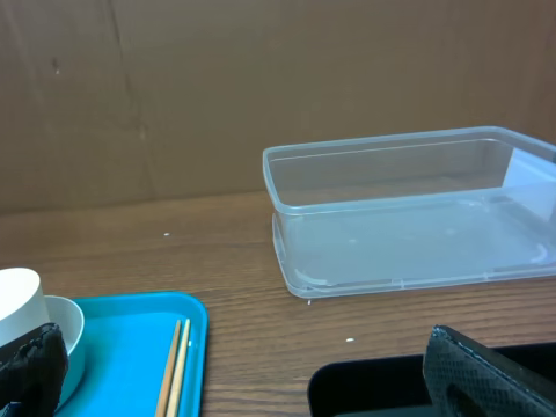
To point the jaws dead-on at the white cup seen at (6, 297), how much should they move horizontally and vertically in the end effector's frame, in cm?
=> left by 19 / down by 12
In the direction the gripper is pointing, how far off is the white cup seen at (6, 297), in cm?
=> 17
